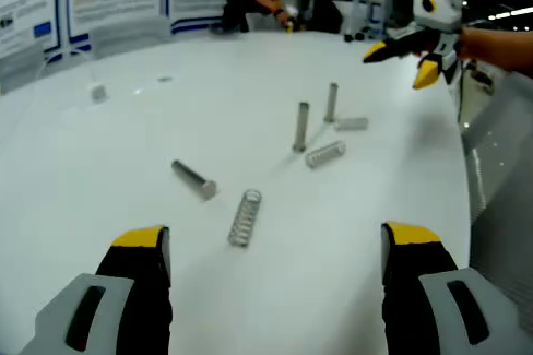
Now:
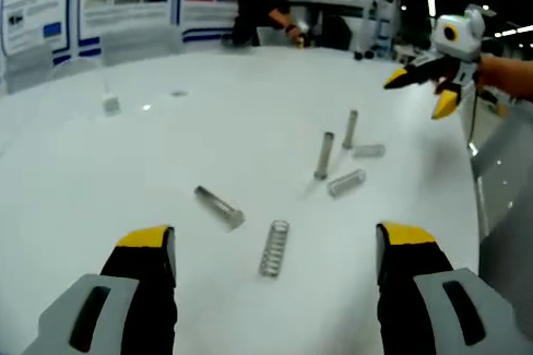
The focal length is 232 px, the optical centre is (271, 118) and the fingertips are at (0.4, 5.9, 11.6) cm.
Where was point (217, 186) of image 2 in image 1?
[195, 161]
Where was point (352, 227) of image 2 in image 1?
[331, 199]
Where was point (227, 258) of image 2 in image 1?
[199, 228]
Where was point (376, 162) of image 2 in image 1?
[358, 134]
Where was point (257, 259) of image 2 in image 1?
[227, 228]
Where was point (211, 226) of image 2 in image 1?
[186, 198]
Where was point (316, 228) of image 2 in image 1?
[291, 199]
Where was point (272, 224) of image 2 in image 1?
[244, 194]
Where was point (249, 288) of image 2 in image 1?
[219, 258]
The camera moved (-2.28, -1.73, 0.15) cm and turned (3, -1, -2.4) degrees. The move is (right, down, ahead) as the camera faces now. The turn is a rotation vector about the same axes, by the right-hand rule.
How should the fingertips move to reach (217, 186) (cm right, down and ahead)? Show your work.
In image 1: (195, 161)
Lens distortion: too large to triangulate
Depth by eye ≈ 23.9 cm
Right of the camera ≈ -5.8 cm
Down from the camera ≈ 7.3 cm
Offset = (right, down, depth) - fingertips = (-5.8, 7.3, 23.9) - (0.4, 5.9, 11.6) = (-6.2, 1.4, 12.3) cm
Is that point where the fingertips would close? no
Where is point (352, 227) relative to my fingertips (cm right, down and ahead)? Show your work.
In image 1: (331, 199)
Lens distortion: too large to triangulate
Depth by eye ≈ 19.3 cm
Right of the camera ≈ 7.7 cm
Down from the camera ≈ 10.3 cm
Offset = (right, down, depth) - fingertips = (7.7, 10.3, 19.3) - (0.4, 5.9, 11.6) = (7.3, 4.4, 7.7) cm
Is that point where the fingertips would close? no
